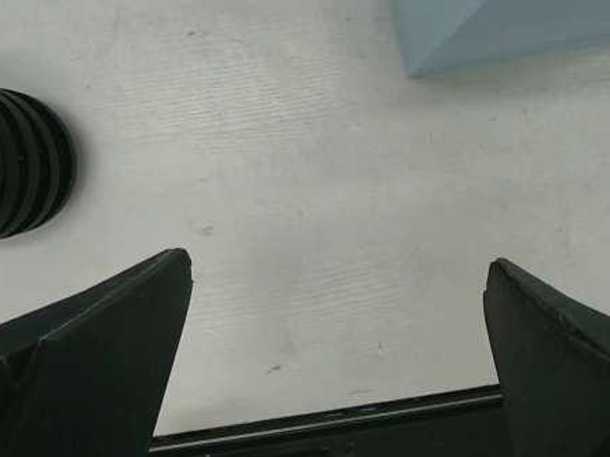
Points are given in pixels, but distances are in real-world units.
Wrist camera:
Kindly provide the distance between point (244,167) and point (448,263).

15.6 centimeters

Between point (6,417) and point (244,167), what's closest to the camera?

point (6,417)

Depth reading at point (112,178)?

36.8 centimeters

